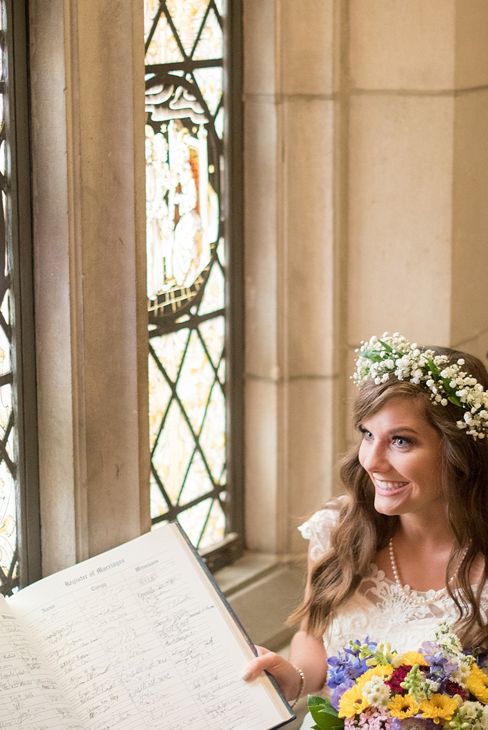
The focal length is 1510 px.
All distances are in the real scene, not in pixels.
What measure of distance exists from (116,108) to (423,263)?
93cm

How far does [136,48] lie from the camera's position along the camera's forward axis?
2782 millimetres

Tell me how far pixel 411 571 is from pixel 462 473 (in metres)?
0.25

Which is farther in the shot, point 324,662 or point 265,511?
point 265,511

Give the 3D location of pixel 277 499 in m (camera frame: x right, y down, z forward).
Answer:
(0.08, 0.32, 3.53)

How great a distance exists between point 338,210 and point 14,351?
0.93 meters

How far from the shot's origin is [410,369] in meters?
2.83

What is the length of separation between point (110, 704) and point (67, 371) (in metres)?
0.65

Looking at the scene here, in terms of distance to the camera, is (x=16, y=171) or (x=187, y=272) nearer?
(x=16, y=171)

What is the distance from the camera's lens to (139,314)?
9.42 ft

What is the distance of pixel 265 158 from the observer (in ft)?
11.3

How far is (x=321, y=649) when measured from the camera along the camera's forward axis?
2.99 metres

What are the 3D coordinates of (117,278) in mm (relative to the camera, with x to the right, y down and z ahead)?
(-239, -163, 2862)

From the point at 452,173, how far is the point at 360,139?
0.24m

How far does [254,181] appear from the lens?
11.4 feet

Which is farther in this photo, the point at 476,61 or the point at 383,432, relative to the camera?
the point at 476,61

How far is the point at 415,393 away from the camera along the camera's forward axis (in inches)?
112

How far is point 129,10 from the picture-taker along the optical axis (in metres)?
2.77

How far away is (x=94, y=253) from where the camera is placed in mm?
2830

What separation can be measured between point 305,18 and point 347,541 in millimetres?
1187

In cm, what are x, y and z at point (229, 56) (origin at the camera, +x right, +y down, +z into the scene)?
(-3, -69, 341)
